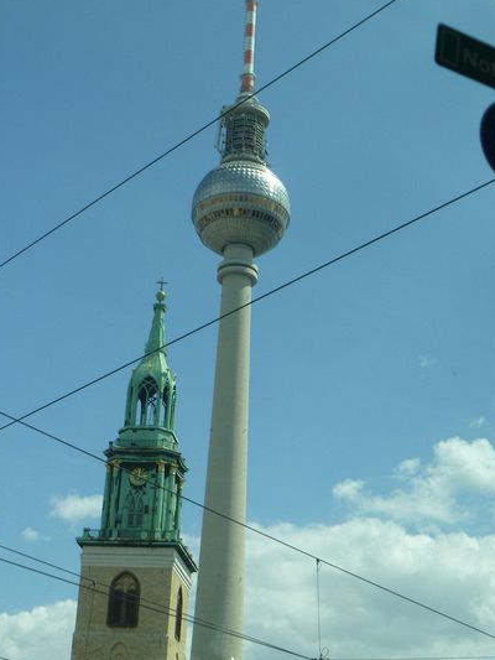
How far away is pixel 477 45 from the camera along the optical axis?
623 centimetres

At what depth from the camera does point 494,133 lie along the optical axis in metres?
6.34

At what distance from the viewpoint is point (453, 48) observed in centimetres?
616

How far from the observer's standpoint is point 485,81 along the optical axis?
6.24 meters
